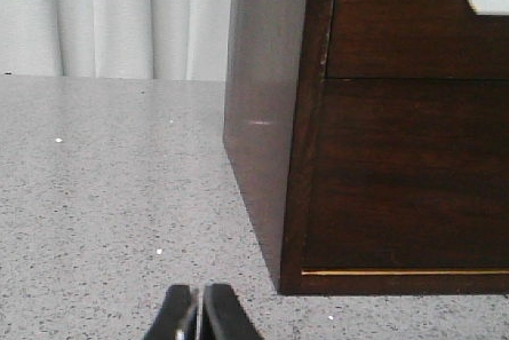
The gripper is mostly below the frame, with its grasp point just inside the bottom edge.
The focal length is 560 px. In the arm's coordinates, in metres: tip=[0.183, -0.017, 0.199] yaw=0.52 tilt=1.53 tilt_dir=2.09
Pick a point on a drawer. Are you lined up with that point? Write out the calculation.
Drawer: at (406, 5)
Where the gripper would land if lowered straight down: below the image
Gap right in the image ≈ 0.092 m
Gap up in the image ≈ 0.161 m
Image right, in the arm's axes = (cos(yaw), sin(yaw)) = (cos(0.52), sin(0.52)) = (0.868, 0.497)
Image up, in the arm's axes = (-sin(yaw), cos(yaw)) = (-0.497, 0.868)
Move = gap right · image right + gap up · image up = 0.092 · (0.868, 0.497) + 0.161 · (-0.497, 0.868) = (0.000, 0.185) m
Target = tip + move = (0.183, -0.017) + (0.000, 0.185) = (0.183, 0.168) m
Length of the move = √(0.000² + 0.185²) = 0.185 m
Lined up (within 0.02 m)? 0.185 ≥ 0.02, so no
